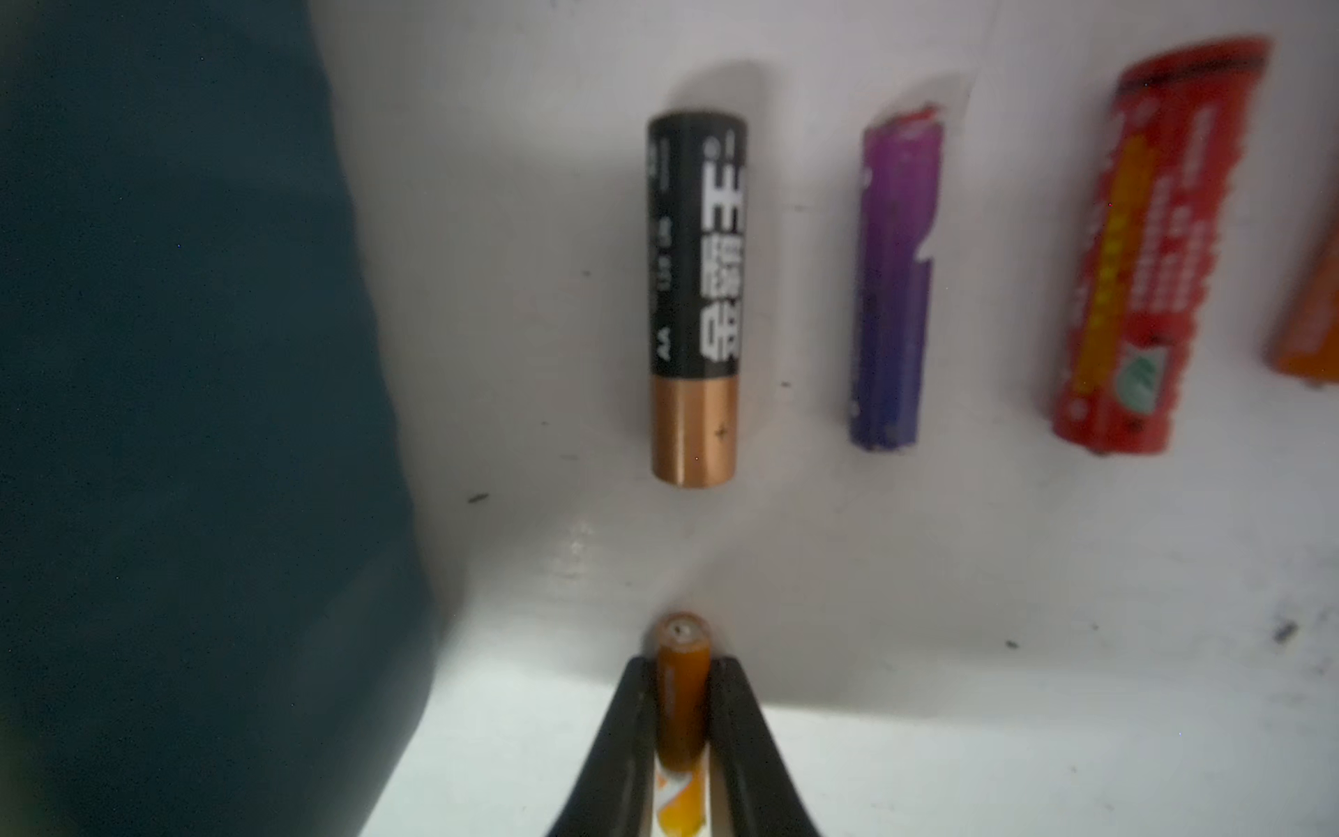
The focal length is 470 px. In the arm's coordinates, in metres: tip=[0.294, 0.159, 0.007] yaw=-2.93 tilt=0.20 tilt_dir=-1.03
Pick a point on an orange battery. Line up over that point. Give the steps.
Orange battery: at (681, 696)
Where the gripper would land: (672, 684)
Error right in the picture: about 0.001 m
Error up in the picture: about 0.007 m, after correcting for the viewing angle (in raw pixels, the point is below the landing spot)
Picture right, in the arm's axes = (cos(yaw), sin(yaw)) = (cos(-2.93), sin(-2.93)) = (-0.978, -0.210)
Picture up, in the arm's axes = (-sin(yaw), cos(yaw)) = (0.210, -0.978)
Move = error right * picture right + error up * picture up = 0.001 * (-0.978, -0.210) + 0.007 * (0.210, -0.978) = (0.000, -0.007) m
New position = tip + move = (0.294, 0.159) + (0.000, -0.007) = (0.294, 0.152) m
Length of the move = sqrt(0.000^2 + (-0.007)^2) = 0.007 m
Lined up already (within 0.02 m)? 0.007 < 0.02, so yes
